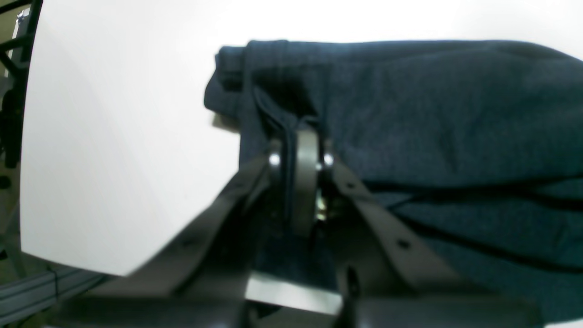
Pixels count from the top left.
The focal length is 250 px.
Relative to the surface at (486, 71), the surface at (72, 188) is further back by 7 cm.
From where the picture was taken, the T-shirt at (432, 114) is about 12 cm away.
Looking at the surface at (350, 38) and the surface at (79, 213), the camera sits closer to the surface at (350, 38).
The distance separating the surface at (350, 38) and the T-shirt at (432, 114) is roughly 7 cm.
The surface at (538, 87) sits 11 cm from the camera.
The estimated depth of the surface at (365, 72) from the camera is 13 cm.
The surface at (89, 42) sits 19 cm from the camera.
